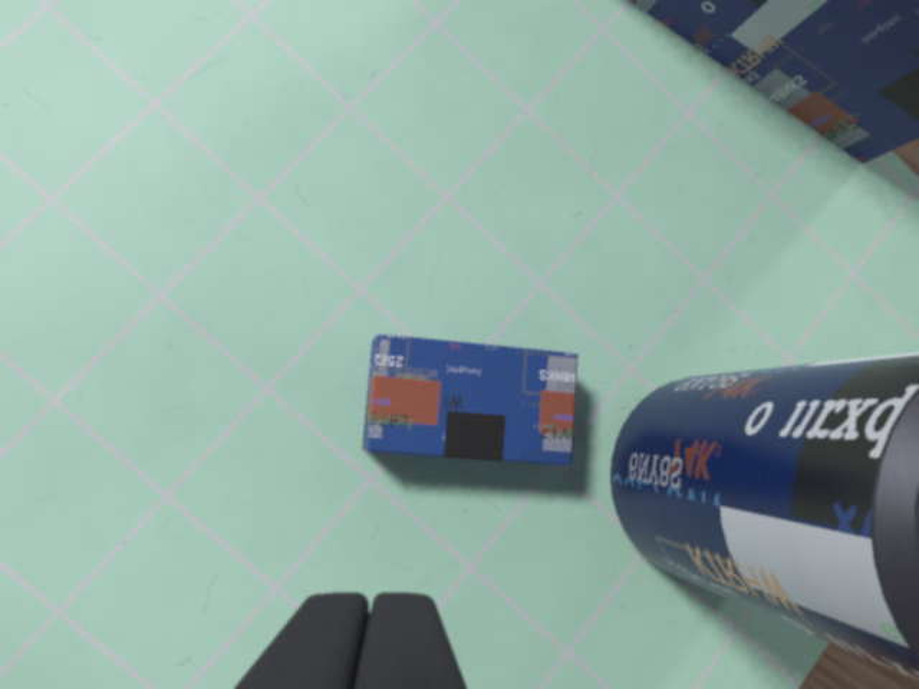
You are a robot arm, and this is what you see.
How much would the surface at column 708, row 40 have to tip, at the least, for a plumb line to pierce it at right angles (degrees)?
90

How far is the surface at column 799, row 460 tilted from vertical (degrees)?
0

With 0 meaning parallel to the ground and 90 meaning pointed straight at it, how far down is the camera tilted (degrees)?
77

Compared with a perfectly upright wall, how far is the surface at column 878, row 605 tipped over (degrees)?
0

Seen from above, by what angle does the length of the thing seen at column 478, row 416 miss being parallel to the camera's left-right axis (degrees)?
4

